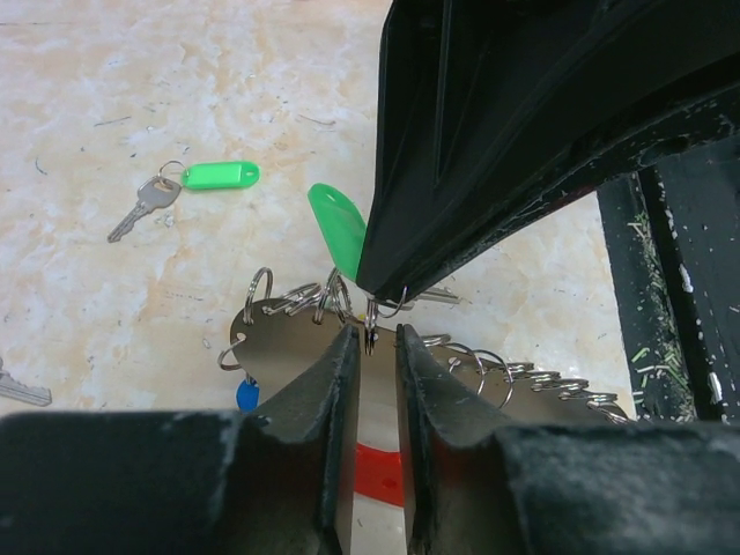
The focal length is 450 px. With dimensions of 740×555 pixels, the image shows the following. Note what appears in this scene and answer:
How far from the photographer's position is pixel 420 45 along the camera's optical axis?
123 millimetres

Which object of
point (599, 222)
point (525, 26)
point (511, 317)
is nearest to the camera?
point (525, 26)

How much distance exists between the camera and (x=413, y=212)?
117mm

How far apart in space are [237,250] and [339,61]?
0.599ft

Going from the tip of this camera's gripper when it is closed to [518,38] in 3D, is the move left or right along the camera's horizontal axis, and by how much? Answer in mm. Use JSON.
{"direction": "right", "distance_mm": 30}

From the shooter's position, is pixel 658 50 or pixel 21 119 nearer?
pixel 658 50

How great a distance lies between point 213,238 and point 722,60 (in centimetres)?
24.6

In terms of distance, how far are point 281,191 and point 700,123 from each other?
23.4cm

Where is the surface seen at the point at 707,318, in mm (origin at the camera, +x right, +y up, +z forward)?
(184, -22, 248)

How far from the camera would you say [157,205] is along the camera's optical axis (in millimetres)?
277

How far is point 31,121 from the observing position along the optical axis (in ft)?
1.016

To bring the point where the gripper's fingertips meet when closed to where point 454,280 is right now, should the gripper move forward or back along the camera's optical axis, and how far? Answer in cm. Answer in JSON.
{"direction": "forward", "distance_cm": 10.8}

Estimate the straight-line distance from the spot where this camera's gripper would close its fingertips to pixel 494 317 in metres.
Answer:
0.116

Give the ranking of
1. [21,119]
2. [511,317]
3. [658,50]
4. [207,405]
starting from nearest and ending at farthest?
[658,50] → [207,405] → [511,317] → [21,119]

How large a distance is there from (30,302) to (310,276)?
5.99 inches

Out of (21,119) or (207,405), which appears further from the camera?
(21,119)

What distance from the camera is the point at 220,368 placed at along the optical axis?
228 millimetres

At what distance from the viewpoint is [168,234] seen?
0.267m

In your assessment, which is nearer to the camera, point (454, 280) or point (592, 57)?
point (592, 57)

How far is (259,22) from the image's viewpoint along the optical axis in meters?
0.372

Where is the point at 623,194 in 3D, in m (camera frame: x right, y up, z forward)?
(0.173, 0.058, 0.312)

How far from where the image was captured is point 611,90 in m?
0.079

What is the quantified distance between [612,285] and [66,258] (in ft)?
1.031

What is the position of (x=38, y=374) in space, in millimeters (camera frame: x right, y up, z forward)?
(-169, -48, 224)

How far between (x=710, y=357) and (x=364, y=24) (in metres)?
0.344

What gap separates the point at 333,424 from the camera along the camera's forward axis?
2.85 inches

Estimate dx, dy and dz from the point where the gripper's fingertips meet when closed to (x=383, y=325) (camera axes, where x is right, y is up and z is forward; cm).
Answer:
(0.3, -0.6, 9.4)
